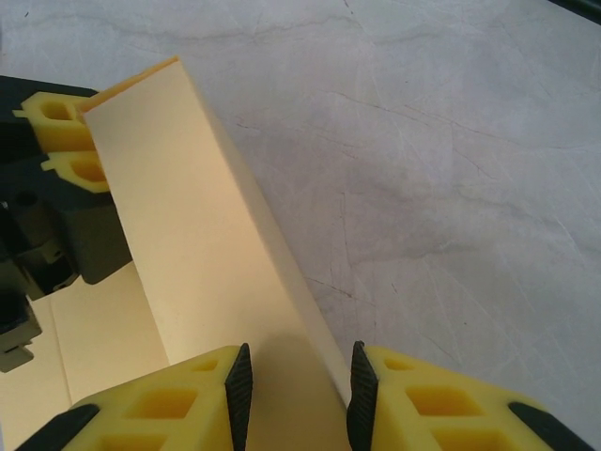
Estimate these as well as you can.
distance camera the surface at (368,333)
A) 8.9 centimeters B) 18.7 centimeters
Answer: B) 18.7 centimeters
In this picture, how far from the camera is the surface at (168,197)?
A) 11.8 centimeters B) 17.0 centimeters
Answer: A) 11.8 centimeters
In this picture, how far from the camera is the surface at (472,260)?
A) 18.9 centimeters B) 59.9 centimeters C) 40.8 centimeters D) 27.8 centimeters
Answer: A) 18.9 centimeters
